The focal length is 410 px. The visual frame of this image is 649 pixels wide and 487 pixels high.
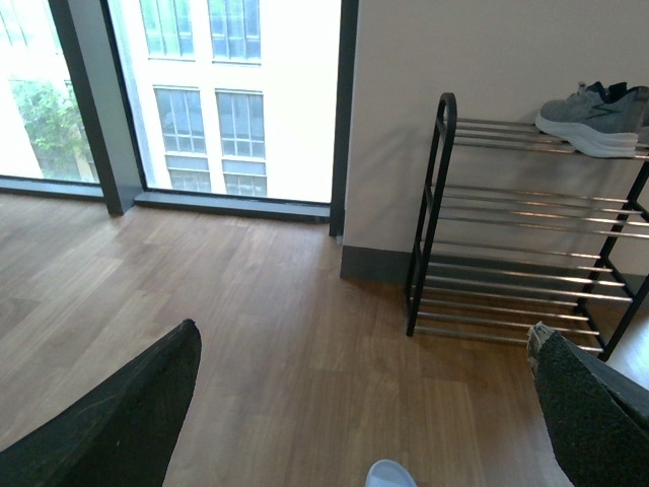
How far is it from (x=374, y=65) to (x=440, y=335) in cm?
60.7

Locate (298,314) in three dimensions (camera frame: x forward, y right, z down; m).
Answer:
(0.973, -0.061, 0.156)

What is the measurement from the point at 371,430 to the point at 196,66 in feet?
4.237

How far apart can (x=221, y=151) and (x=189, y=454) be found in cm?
113.2

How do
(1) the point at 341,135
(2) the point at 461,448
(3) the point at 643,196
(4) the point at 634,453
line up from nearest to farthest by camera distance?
(4) the point at 634,453, (2) the point at 461,448, (3) the point at 643,196, (1) the point at 341,135

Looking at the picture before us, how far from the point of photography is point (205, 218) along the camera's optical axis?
4.511ft

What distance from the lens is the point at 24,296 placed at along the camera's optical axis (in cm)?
102.1

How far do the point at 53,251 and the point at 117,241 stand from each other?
0.590ft

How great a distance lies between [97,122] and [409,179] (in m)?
1.061

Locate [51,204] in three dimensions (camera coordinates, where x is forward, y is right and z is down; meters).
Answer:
(1.466, -0.997, -0.162)

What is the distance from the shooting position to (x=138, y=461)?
7.3cm

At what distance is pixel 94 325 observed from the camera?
0.937 meters

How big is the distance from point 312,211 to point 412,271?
0.496 meters

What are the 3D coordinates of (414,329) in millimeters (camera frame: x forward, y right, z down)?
(921, 205, 183)

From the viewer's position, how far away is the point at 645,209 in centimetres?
91.7

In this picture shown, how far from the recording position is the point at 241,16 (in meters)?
1.289

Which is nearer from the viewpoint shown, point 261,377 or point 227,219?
point 261,377

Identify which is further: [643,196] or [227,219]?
[227,219]

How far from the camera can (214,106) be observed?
1.464 metres

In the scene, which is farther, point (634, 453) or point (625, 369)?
point (625, 369)

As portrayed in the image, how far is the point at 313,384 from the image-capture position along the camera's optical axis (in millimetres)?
802

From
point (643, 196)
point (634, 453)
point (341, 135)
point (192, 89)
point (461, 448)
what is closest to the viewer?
point (634, 453)

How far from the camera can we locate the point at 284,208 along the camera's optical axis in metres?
1.454
